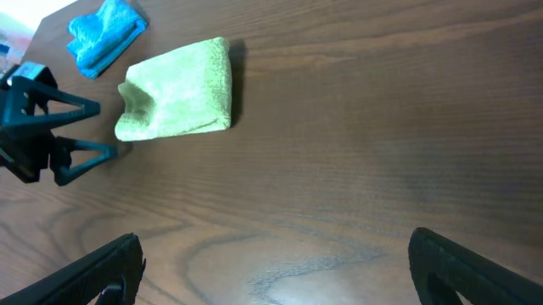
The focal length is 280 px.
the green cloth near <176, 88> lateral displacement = 11.1 cm left
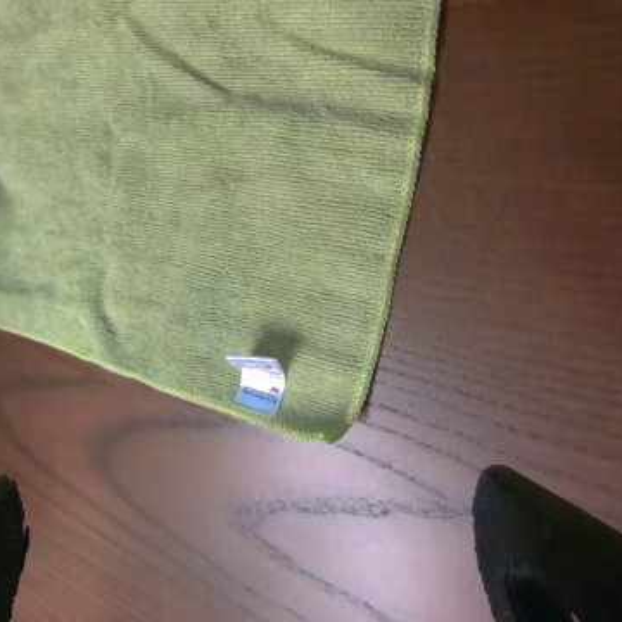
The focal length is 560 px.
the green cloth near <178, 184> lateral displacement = 2.8 cm left
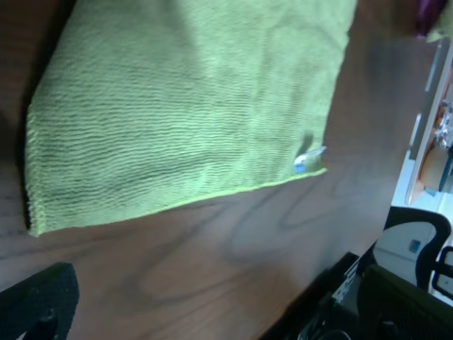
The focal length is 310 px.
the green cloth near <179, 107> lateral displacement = 1.9 cm left
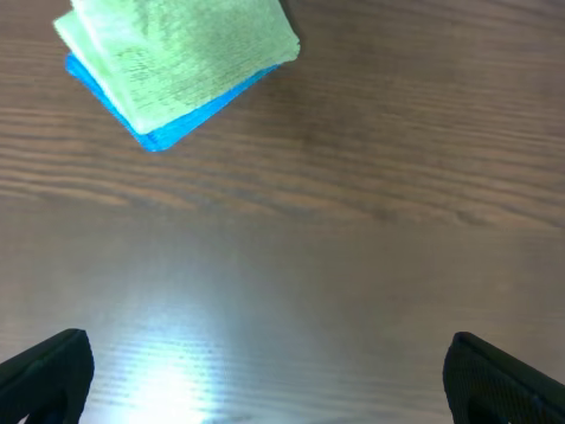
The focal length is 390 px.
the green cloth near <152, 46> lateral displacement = 8.2 cm left
